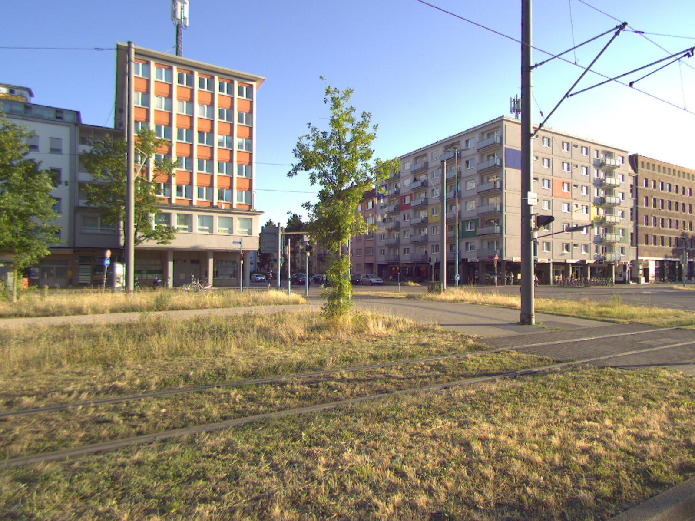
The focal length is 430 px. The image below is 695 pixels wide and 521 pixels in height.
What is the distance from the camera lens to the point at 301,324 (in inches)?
409

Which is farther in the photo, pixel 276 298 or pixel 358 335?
pixel 276 298

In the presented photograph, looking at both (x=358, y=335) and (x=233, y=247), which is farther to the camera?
(x=233, y=247)

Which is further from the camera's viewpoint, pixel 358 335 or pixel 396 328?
pixel 396 328

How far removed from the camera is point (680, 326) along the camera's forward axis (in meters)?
11.2

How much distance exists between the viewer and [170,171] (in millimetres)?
37527

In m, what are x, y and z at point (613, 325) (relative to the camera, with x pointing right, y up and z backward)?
(7.08, -1.66, -11.20)

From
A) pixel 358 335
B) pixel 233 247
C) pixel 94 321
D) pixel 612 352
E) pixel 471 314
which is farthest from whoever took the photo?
pixel 233 247

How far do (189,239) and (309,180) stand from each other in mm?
37891

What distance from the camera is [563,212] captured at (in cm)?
6067

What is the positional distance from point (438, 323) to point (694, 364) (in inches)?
213

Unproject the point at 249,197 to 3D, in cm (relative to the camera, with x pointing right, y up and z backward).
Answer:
(-1099, 675, -4810)

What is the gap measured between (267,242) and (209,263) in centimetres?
989

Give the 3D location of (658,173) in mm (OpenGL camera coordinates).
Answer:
(54582, 14739, -73885)

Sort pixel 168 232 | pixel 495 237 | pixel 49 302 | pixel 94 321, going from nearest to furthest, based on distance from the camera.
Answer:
pixel 94 321 → pixel 49 302 → pixel 168 232 → pixel 495 237

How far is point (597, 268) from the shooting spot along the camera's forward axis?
6927 cm

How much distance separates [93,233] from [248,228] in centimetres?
1618

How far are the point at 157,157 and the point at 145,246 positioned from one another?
13.9m

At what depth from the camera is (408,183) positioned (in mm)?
71821

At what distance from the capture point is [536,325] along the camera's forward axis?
11.0m

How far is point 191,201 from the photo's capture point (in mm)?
44948

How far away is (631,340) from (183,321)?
1027 centimetres

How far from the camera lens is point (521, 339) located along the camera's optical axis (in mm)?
9142
